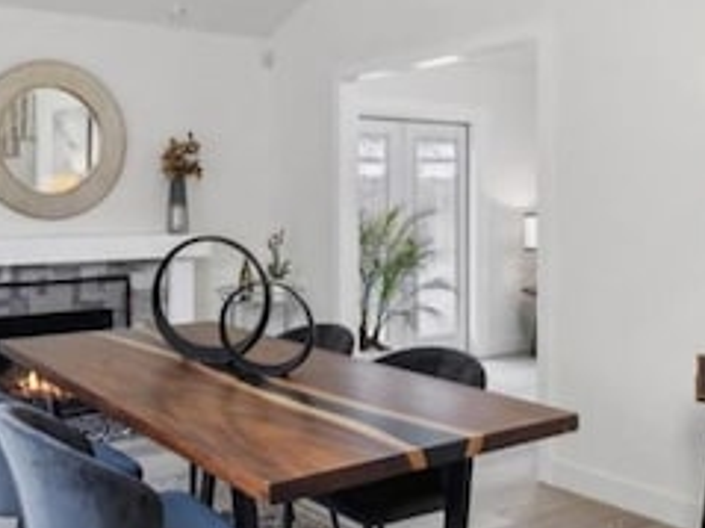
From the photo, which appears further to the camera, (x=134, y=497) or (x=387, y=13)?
(x=387, y=13)

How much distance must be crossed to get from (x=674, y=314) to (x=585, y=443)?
73 centimetres

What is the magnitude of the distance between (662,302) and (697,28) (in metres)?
1.08

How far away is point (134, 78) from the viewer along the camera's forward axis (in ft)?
16.5

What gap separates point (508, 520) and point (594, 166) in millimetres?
1520

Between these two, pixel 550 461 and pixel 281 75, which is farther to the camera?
pixel 281 75

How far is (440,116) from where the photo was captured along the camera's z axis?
21.8 feet

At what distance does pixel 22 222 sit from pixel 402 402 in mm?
3111

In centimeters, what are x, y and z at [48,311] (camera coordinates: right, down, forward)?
(-170, 26, 462)

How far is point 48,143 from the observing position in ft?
15.4

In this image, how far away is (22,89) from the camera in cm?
455

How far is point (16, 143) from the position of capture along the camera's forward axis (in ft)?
15.0

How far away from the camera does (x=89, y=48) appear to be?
4.83m

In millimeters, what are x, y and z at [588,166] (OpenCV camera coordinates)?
(1002, -433, 3815)

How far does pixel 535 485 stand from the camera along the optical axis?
4.03 metres

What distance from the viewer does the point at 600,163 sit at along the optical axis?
377 centimetres

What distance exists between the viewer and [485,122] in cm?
689

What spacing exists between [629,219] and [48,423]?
99.9 inches

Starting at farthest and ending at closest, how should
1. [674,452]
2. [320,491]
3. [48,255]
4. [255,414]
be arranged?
[48,255], [674,452], [255,414], [320,491]

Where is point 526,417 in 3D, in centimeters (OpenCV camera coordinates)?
(41, 37, 217)

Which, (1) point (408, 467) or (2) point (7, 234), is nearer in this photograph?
(1) point (408, 467)

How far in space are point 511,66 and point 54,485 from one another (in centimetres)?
587

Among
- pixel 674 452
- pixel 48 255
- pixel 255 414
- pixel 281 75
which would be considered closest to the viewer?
pixel 255 414
